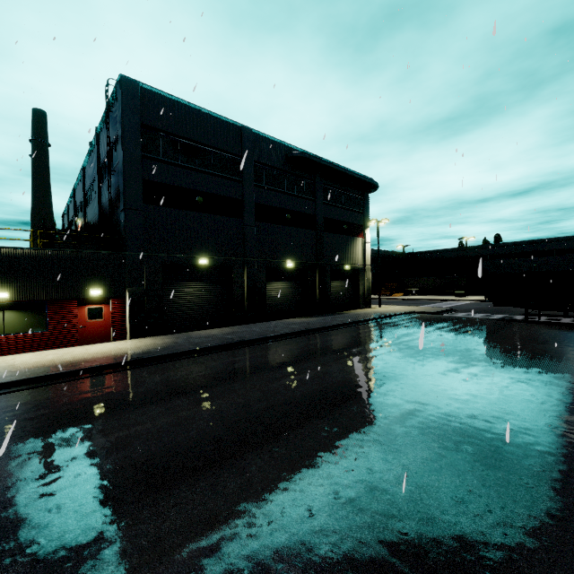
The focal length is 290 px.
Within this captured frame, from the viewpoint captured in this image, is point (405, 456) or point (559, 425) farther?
point (559, 425)

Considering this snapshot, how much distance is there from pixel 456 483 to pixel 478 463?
820mm

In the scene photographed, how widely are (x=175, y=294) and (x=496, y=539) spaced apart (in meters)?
18.1

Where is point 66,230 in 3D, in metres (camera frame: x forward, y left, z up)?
(22.73, 17.44, 4.44)

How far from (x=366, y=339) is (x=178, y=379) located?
10.2 m

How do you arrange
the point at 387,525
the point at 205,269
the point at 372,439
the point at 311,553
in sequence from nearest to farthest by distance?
the point at 311,553 → the point at 387,525 → the point at 372,439 → the point at 205,269

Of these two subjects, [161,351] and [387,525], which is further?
[161,351]

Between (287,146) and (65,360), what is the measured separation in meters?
21.9

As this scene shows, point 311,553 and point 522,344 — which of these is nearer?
point 311,553

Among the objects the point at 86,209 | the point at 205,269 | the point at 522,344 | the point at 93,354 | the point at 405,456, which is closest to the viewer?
the point at 405,456

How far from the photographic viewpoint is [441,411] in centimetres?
694

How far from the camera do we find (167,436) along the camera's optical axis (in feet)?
20.0

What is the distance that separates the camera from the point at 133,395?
843cm

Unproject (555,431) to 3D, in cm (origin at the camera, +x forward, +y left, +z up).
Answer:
(588, -550, -297)

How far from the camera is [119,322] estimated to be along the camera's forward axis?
16.1 metres

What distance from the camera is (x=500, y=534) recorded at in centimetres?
355

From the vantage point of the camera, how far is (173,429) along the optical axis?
6.39 m

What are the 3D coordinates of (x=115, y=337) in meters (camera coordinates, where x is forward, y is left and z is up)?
(15.97, 9.56, -2.82)

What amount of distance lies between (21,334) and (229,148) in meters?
16.6

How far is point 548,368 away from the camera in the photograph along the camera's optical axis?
396 inches

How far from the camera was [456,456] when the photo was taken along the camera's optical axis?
512cm

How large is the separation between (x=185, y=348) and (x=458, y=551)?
12293 mm

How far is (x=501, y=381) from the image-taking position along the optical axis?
29.0 ft
